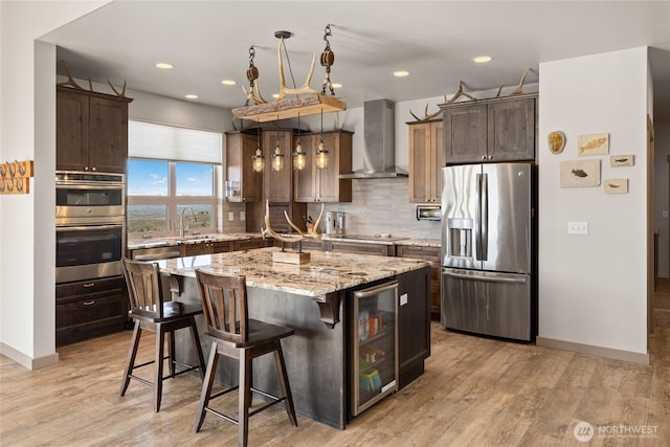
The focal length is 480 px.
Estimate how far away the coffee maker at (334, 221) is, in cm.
696.9
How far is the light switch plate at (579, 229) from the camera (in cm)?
436.3
